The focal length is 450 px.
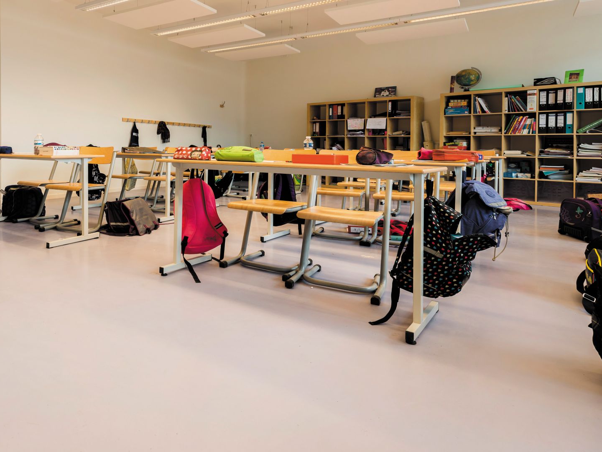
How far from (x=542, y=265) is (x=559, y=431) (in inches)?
83.2

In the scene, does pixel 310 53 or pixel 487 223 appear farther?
pixel 310 53

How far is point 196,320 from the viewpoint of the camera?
204 centimetres

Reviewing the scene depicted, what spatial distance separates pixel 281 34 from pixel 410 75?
2.54 metres

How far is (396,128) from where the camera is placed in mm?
8368

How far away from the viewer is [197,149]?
2786 millimetres

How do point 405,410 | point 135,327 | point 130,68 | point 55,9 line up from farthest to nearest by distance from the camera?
point 130,68, point 55,9, point 135,327, point 405,410

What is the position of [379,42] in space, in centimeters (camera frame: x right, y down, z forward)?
(128, -300, 749)

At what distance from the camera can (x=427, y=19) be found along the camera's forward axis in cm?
619

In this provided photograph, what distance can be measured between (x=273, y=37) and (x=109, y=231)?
5386 mm

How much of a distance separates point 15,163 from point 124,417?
6.06m

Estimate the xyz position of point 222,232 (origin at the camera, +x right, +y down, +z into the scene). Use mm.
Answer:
(-509, 44, 2901)

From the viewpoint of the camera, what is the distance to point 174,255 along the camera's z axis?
2.86 m

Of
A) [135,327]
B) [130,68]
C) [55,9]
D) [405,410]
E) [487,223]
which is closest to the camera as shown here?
[405,410]

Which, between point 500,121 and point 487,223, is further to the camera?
point 500,121

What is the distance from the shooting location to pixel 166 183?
4967mm

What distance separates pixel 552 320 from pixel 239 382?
1.52 meters

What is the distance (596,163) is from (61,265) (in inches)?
279

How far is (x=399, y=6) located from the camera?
521 centimetres

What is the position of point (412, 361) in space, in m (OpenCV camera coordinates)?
(0.41, 0.50, 1.69)

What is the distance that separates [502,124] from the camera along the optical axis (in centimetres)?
698

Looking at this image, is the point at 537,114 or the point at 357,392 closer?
the point at 357,392

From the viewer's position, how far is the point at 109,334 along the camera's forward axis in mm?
1849
